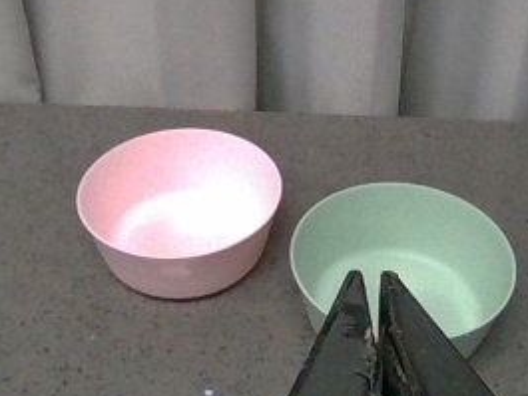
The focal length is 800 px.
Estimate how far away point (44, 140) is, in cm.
59.2
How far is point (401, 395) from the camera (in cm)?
7.8
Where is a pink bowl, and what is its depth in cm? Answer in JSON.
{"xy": [180, 207], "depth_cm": 52.2}
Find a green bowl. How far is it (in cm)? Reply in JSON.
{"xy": [405, 255], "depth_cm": 47.5}
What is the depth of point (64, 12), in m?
0.614
